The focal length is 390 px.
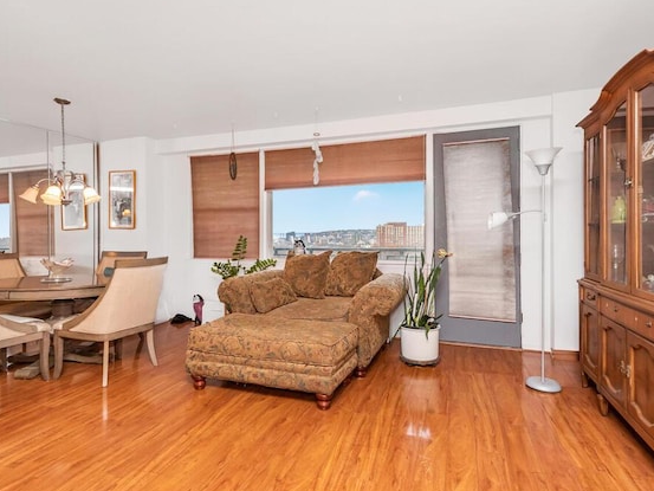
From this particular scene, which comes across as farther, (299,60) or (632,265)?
(299,60)

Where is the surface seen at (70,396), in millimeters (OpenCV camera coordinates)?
(-1829, 1075, 2782)

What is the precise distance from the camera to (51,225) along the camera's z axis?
5.15 meters

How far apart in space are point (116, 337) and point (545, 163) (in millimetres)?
3529

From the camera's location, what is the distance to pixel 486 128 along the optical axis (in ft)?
13.2

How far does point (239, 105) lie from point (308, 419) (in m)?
2.89

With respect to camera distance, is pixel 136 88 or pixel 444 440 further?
pixel 136 88

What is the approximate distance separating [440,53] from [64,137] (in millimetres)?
4661

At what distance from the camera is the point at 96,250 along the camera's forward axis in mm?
5149

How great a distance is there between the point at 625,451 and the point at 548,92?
293 cm

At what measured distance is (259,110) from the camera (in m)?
3.97

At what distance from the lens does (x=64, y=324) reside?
3079 millimetres

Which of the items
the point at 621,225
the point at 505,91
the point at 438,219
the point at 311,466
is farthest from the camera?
the point at 438,219

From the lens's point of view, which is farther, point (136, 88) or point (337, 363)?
point (136, 88)

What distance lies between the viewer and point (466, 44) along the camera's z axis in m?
2.65

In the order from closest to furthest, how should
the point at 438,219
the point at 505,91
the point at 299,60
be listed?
the point at 299,60, the point at 505,91, the point at 438,219

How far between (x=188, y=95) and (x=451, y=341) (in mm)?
3562

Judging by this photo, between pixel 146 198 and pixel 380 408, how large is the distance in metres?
3.88

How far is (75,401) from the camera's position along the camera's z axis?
270 centimetres

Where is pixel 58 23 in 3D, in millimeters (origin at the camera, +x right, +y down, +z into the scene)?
(-1584, -1312, 2230)

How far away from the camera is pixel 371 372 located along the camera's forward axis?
3.33 meters

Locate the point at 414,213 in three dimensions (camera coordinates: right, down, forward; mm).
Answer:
(964, -358, 4395)

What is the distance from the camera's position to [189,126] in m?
4.51
